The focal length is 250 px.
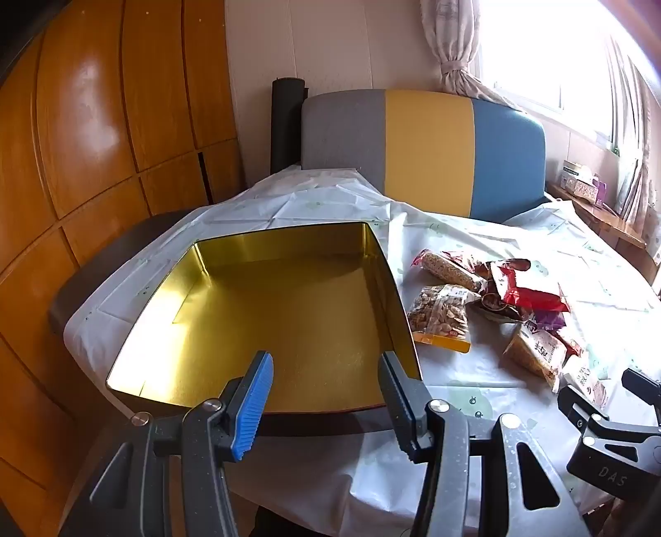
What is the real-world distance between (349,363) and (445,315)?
109mm

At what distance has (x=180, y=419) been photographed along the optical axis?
0.072 meters

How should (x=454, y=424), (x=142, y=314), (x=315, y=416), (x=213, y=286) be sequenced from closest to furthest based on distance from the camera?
1. (x=454, y=424)
2. (x=315, y=416)
3. (x=142, y=314)
4. (x=213, y=286)

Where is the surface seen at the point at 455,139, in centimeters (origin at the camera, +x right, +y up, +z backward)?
(52.4, 60.2, -79.4)

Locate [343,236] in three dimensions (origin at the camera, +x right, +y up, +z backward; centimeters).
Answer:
(2.8, 7.6, -36.7)

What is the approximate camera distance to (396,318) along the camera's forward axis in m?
0.228

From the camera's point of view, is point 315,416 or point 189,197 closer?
point 315,416

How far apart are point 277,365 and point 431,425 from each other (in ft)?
0.614

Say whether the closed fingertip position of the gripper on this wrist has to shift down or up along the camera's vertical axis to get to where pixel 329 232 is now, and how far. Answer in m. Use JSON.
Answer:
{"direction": "up", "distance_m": 0.116}

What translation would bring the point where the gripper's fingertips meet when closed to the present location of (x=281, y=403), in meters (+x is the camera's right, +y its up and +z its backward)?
(-0.037, -0.065, -0.073)

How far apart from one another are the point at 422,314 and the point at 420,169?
0.871 meters

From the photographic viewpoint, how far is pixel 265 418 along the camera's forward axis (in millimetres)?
149

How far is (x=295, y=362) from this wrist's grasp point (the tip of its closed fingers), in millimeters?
118

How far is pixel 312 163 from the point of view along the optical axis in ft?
3.354

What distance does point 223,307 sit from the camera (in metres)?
0.312

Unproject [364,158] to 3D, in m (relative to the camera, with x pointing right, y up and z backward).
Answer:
(0.167, 0.540, -0.948)

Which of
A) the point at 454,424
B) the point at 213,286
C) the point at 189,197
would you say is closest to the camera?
the point at 454,424

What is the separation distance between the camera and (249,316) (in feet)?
0.970

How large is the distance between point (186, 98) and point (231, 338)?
3.987 feet

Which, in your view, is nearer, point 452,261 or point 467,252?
point 452,261

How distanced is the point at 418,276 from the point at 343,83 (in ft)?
3.994

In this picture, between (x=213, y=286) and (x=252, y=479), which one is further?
(x=213, y=286)

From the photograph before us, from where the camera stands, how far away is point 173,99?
29.18 inches

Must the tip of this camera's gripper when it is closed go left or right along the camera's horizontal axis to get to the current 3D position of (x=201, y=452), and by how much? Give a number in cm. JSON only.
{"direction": "left", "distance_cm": 3.4}

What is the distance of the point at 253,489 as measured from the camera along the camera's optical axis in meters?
0.147

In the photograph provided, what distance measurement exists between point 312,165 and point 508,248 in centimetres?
88.7

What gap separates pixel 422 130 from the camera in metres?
0.825
